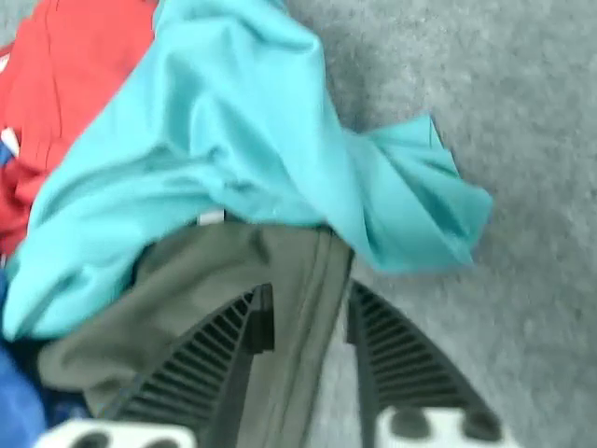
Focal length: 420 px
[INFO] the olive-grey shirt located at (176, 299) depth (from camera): 22.5 cm
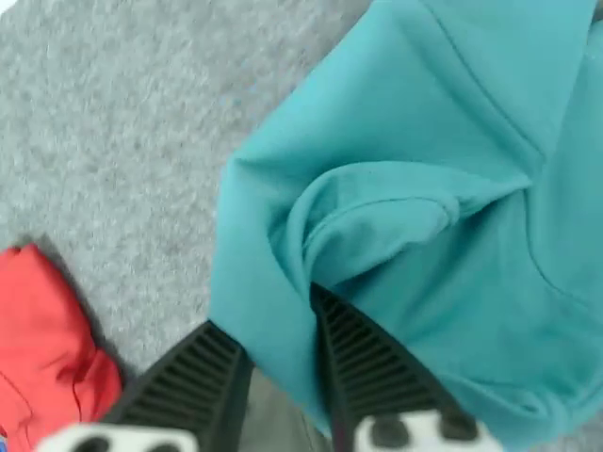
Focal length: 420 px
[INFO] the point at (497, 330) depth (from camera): 16.0 cm
